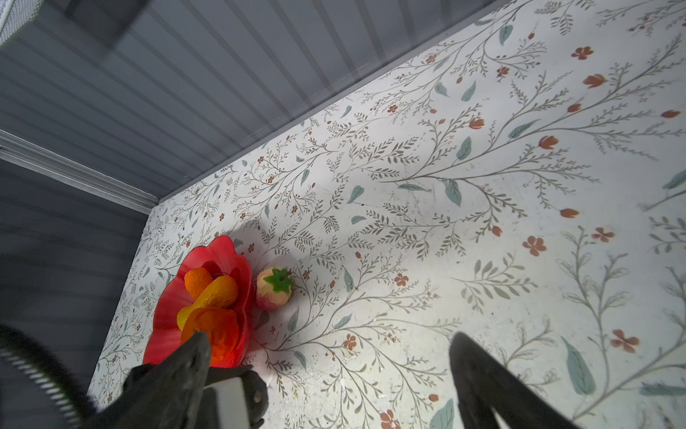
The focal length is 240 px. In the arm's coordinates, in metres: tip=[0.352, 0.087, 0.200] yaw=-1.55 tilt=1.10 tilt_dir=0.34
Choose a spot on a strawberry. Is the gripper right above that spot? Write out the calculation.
Strawberry: at (274, 290)
Spot straight below the gripper: (430, 355)
Error right in the picture ≈ -0.173 m
Error up in the picture ≈ 0.073 m
Picture right, in the arm's axes = (cos(yaw), sin(yaw)) = (cos(-1.55), sin(-1.55)) = (0.021, -1.000)
Picture up, in the arm's axes = (-sin(yaw), cos(yaw)) = (1.000, 0.021)
Move = error right · picture right + error up · picture up = -0.173 · (0.021, -1.000) + 0.073 · (1.000, 0.021) = (0.069, 0.175) m
Goal = tip + move = (0.352, 0.087) + (0.069, 0.175) = (0.421, 0.262) m
Length of the move = √(0.069² + 0.175²) = 0.188 m
Lined up (within 0.02 m)? 0.188 ≥ 0.02, so no
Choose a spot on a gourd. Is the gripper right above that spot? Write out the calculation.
Gourd: at (218, 293)
Spot straight below the gripper: (430, 355)
Error right in the picture ≈ -0.295 m
Error up in the picture ≈ 0.086 m
Picture right, in the arm's axes = (cos(yaw), sin(yaw)) = (cos(-1.55), sin(-1.55)) = (0.021, -1.000)
Picture up, in the arm's axes = (-sin(yaw), cos(yaw)) = (1.000, 0.021)
Move = error right · picture right + error up · picture up = -0.295 · (0.021, -1.000) + 0.086 · (1.000, 0.021) = (0.080, 0.297) m
Goal = tip + move = (0.352, 0.087) + (0.080, 0.297) = (0.432, 0.384) m
Length of the move = √(0.080² + 0.297²) = 0.308 m
Lined up (within 0.02 m)? 0.308 ≥ 0.02, so no
